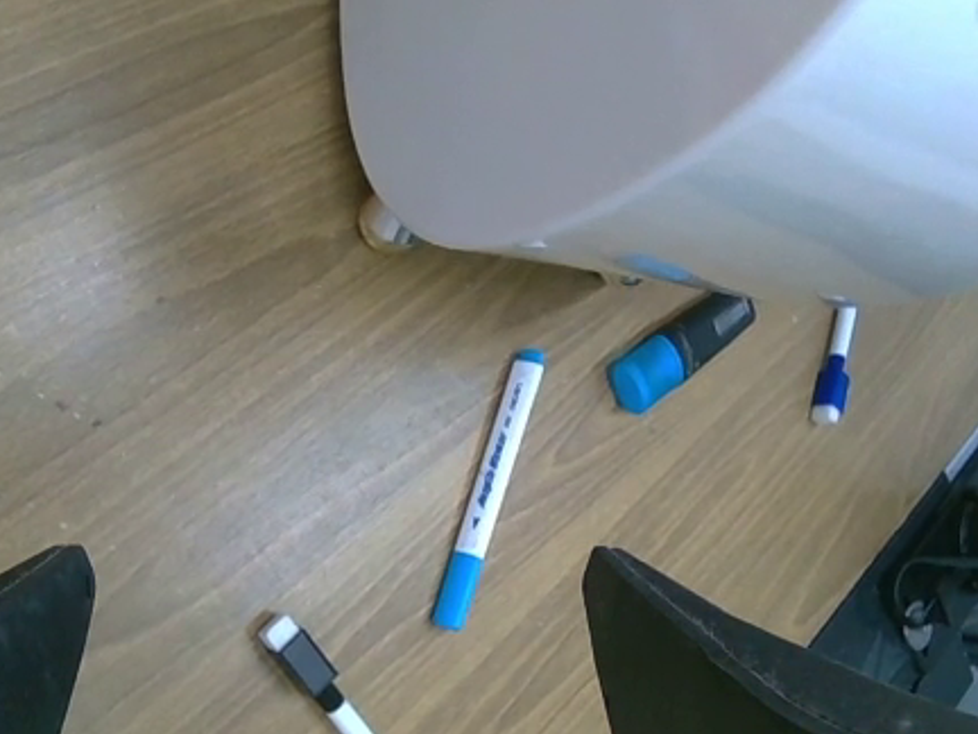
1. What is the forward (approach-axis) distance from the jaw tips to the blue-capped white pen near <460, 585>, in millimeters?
105 millimeters
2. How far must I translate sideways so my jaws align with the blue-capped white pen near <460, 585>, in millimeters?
41 millimeters to the right
